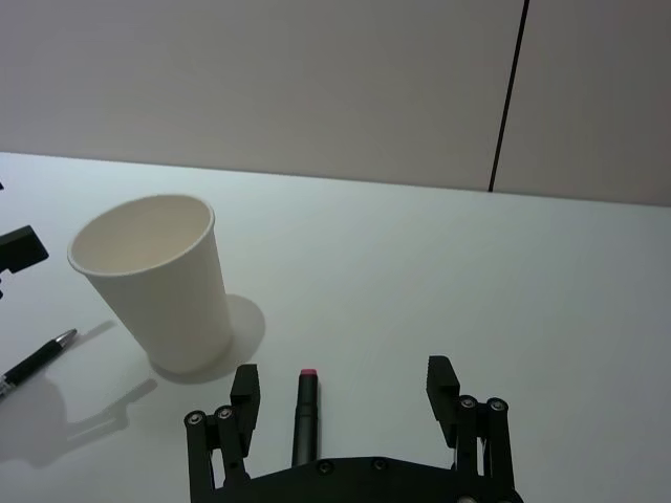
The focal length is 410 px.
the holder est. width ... 8.1 centimeters
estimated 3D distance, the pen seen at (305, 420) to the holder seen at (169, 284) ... 12.0 centimeters
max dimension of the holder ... 13.1 centimeters
